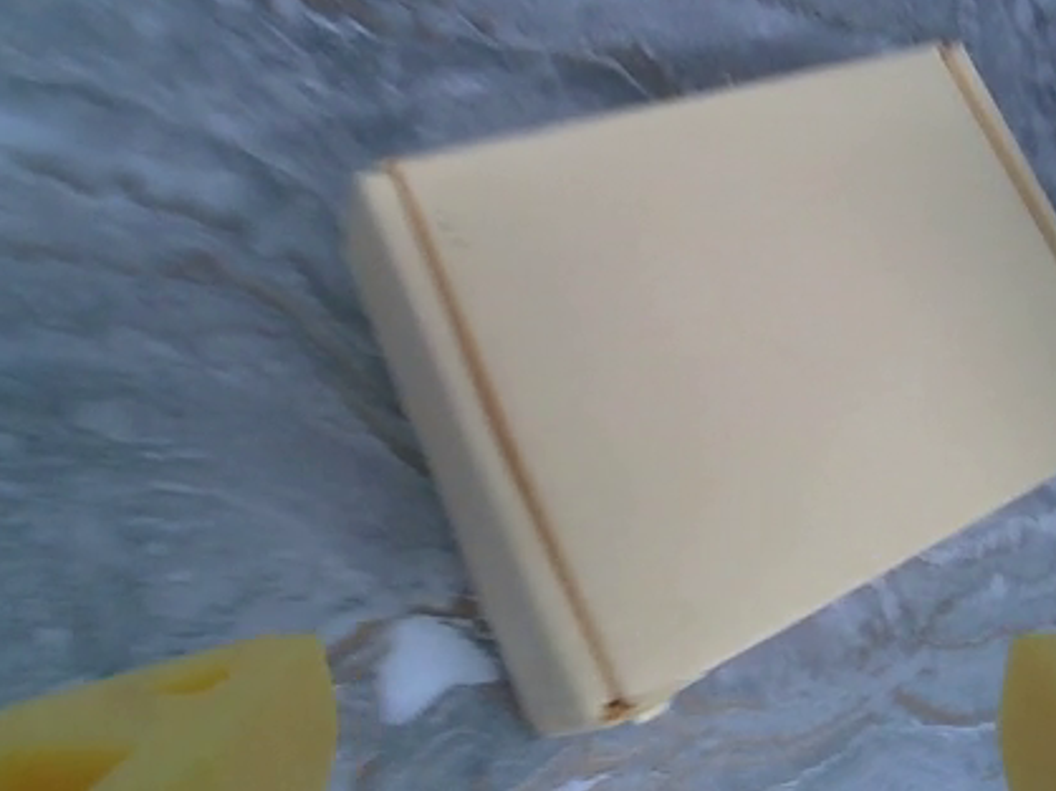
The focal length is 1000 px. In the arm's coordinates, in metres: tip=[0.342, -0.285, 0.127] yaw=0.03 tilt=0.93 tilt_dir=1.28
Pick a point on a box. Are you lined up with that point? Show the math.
Box: at (726, 347)
Where the gripper would land if lowered straight down: (440, 722)
Offset right in the image ≈ 0.039 m
Offset up in the image ≈ 0.065 m
Image right, in the arm's axes = (cos(yaw), sin(yaw)) = (cos(0.03), sin(0.03)) = (1.000, 0.030)
Image up, in the arm's axes = (-sin(yaw), cos(yaw)) = (-0.030, 1.000)
Move = offset right × image right + offset up × image up = 0.039 × (1.000, 0.030) + 0.065 × (-0.030, 1.000) = (0.037, 0.066) m
Target = tip + move = (0.342, -0.285) + (0.037, 0.066) = (0.379, -0.219) m
Length of the move = √(0.037² + 0.066²) = 0.076 m
Lined up (within 0.02 m)? 0.076 ≥ 0.02, so no
